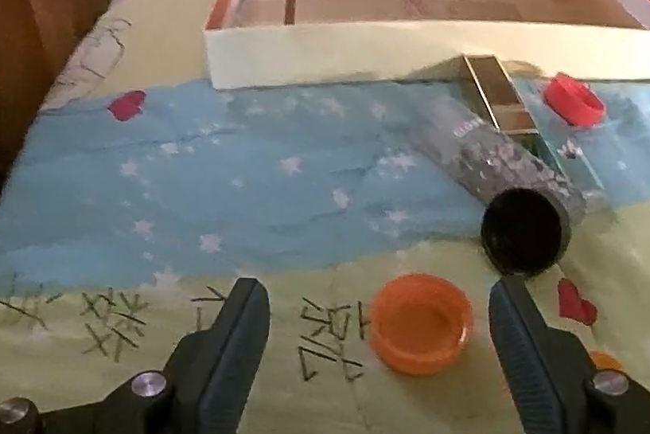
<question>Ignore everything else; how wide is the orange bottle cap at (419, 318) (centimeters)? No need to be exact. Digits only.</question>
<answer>3</answer>
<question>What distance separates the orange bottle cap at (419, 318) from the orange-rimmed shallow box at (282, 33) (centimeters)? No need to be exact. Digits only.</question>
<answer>14</answer>
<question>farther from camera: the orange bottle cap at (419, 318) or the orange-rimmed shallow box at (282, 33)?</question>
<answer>orange-rimmed shallow box</answer>
